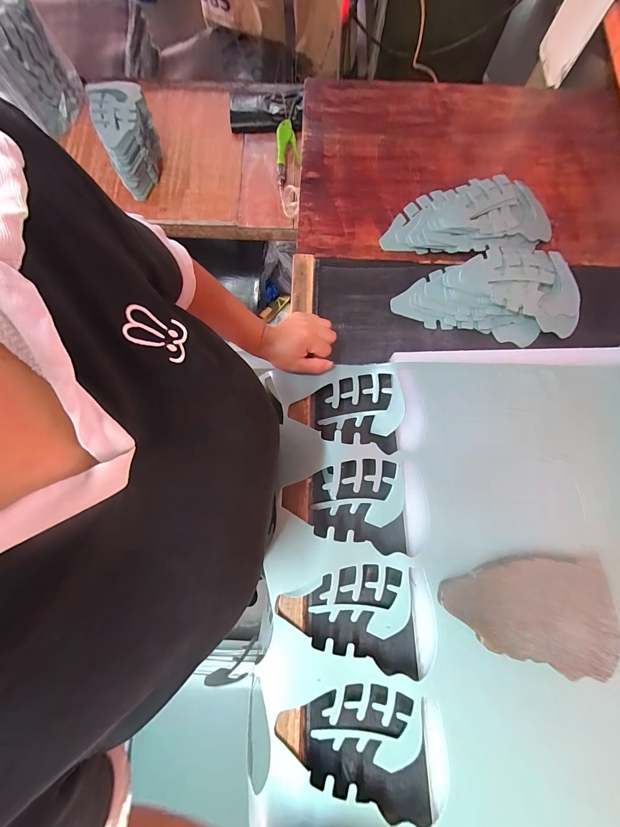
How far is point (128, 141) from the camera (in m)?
0.712
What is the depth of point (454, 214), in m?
0.517
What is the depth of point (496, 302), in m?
0.480
